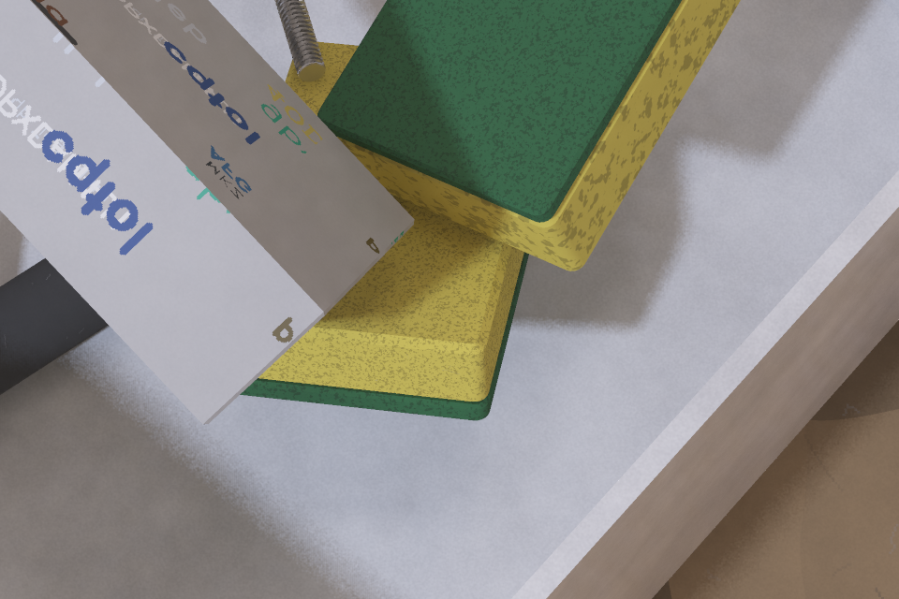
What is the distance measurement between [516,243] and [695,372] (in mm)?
113

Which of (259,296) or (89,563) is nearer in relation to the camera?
(259,296)

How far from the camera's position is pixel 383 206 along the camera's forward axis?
0.849 meters

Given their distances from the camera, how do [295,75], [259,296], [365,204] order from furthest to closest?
[295,75] > [365,204] > [259,296]

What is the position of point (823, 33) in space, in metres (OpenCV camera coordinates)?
(0.110, -0.078, 1.018)

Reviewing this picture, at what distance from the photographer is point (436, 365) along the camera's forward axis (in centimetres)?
86.9

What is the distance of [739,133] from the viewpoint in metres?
1.004

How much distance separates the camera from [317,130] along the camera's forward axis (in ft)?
2.795

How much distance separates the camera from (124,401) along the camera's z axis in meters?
0.959

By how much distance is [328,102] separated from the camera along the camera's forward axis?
2.885 ft

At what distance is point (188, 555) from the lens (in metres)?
0.943

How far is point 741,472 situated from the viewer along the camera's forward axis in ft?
3.021

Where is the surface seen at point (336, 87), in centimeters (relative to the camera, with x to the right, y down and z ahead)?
(-2.9, -5.4, 88.0)

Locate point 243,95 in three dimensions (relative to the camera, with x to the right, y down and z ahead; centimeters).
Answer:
(-4.9, -4.9, 82.8)

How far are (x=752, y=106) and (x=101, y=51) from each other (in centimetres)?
28.4

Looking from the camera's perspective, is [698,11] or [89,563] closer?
[698,11]

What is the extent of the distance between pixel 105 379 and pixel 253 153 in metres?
0.172

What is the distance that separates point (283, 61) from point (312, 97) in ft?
0.237

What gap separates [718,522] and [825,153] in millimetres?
117

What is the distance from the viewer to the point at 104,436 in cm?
95.4

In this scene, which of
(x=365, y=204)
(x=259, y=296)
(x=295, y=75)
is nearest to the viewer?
(x=259, y=296)

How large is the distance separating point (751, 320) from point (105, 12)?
0.846 feet

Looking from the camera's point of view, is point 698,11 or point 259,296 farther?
point 698,11
